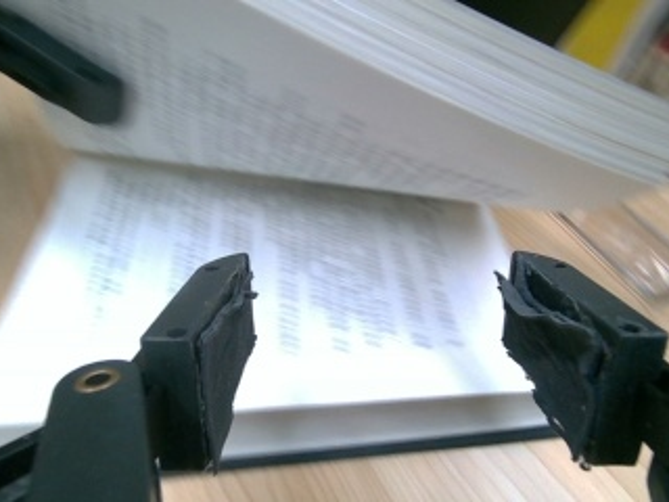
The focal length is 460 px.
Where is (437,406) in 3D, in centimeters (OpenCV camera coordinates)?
(4.1, 6.2, 17.9)

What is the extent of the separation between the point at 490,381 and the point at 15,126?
29.7 centimetres

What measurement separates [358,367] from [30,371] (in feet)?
0.41

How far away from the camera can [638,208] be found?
269 millimetres

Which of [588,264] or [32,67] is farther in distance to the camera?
[588,264]

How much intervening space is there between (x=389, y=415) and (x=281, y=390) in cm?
4.3

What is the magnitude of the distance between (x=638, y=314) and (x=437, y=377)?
0.409ft

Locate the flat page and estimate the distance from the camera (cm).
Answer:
(350,260), 22.1 cm

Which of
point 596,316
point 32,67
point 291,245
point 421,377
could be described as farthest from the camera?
point 291,245

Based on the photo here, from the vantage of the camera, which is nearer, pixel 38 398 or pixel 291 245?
pixel 38 398

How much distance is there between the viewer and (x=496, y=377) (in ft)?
0.62

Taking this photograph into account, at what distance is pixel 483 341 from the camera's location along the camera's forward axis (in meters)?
0.20

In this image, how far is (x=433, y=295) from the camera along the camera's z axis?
0.21m

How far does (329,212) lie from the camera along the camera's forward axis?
239 millimetres

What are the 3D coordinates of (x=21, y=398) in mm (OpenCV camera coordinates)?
(-114, 54, 167)

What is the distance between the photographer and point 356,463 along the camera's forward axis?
16.4 cm

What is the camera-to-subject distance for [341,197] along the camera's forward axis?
0.25 m

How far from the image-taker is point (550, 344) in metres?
0.08
